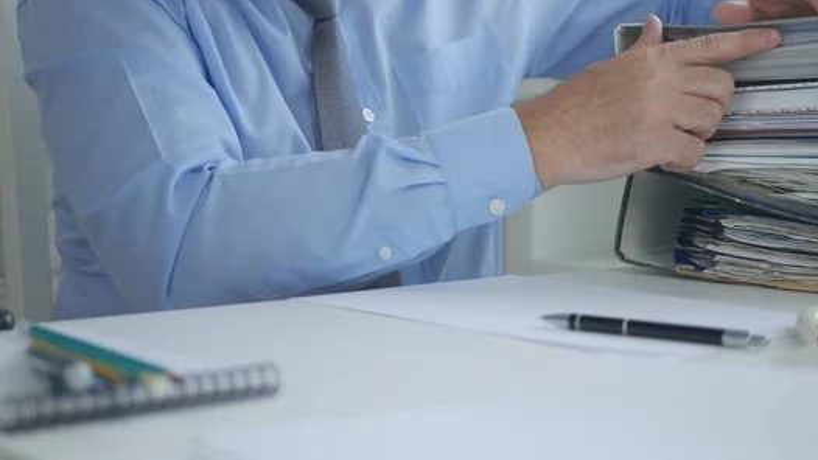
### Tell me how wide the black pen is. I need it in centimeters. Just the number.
0.9

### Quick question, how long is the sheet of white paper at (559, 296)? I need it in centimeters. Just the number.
33.2

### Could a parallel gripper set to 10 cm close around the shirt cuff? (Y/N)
Y

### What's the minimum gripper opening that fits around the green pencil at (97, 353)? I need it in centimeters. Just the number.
0.8

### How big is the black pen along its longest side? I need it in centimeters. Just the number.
13.4

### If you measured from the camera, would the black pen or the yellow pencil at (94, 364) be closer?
yellow pencil

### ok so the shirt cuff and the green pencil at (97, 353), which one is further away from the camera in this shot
shirt cuff

